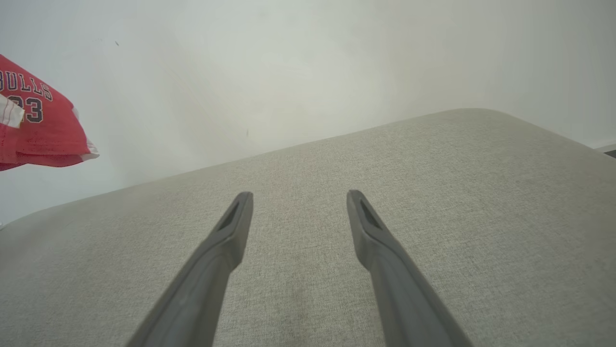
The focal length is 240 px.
Seen from the camera, the spot at (245,30) lies at a depth of 46cm.
Between the spot at (533,28) and the spot at (431,138), the one lying at greater depth is the spot at (533,28).
The range from the camera to the spot at (390,140) is 35cm.
Comparing how far the spot at (165,194) and the spot at (319,312) are from the camera, the farther is the spot at (165,194).
